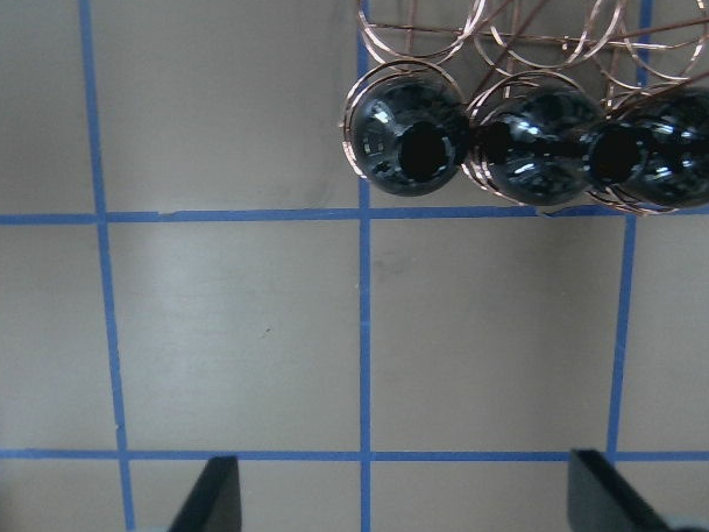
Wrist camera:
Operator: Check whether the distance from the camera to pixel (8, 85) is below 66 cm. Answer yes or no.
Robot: yes
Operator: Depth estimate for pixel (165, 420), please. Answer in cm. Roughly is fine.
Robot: 54 cm
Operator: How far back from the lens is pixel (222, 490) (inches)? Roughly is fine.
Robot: 5 in
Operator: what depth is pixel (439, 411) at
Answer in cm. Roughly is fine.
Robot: 52 cm
